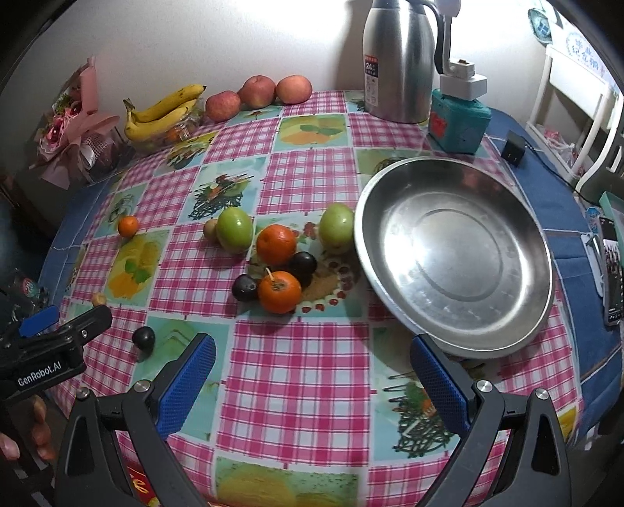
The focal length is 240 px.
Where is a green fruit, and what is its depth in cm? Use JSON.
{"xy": [336, 227], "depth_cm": 21.4}
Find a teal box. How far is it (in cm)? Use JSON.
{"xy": [460, 119], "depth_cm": 24.2}
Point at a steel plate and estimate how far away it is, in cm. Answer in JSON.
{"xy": [454, 339], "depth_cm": 16.9}
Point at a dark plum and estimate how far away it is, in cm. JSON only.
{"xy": [143, 338], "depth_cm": 19.1}
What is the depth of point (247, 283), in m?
0.211
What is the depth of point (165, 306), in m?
0.223
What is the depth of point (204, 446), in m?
0.157
